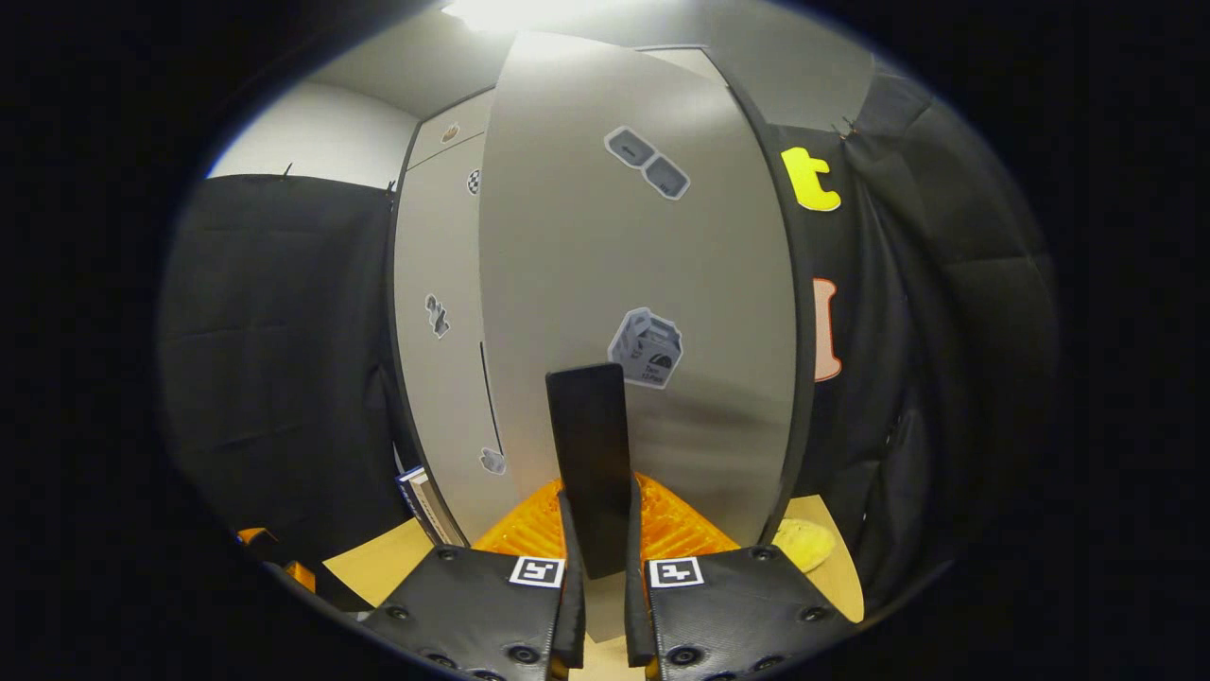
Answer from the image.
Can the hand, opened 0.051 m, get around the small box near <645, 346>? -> Yes.
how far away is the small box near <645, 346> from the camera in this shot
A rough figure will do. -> 15 cm.
